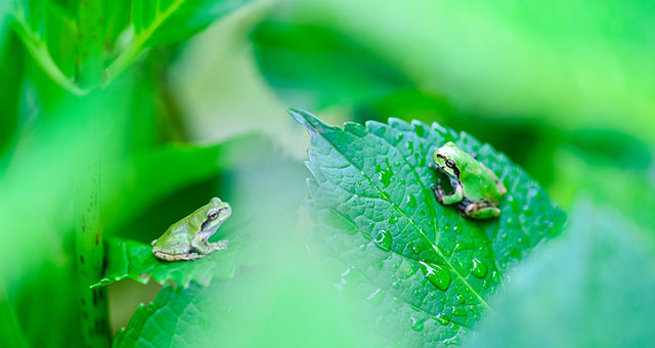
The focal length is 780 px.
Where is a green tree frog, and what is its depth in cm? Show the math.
Pixel: (193, 233)
Endpoints: (157, 257), (230, 208)
Size in the image = sqrt((230 - 157)^2 + (257 - 208)^2) = 88 px
Real size ≈ 2.7 cm
Distance = focal length * real size / size in the image = 780 * 2.7 / 88 = 23.9 cm
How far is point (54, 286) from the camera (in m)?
0.247
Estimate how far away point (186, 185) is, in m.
0.288
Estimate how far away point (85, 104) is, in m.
0.224
